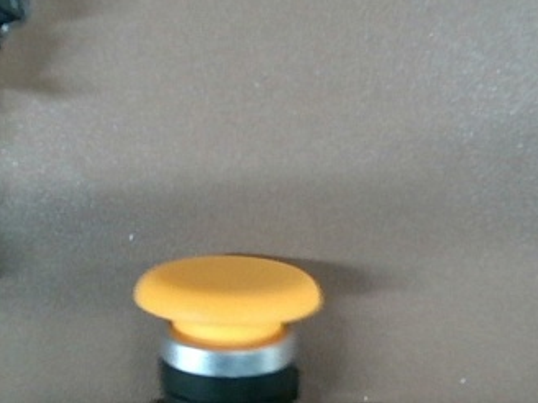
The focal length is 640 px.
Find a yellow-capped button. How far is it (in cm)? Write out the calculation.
Position in the image: (227, 303)
Opposite edges: (136, 303), (320, 303)
Size in pixels = 320 - 136 = 184 px
True size ≈ 3.8 cm
Depth = focal length * true size / size in pixels = 640 * 3.8 / 184 = 13.2 cm
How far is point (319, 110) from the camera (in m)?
0.15
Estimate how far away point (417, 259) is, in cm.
14.9
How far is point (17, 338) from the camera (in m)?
0.16
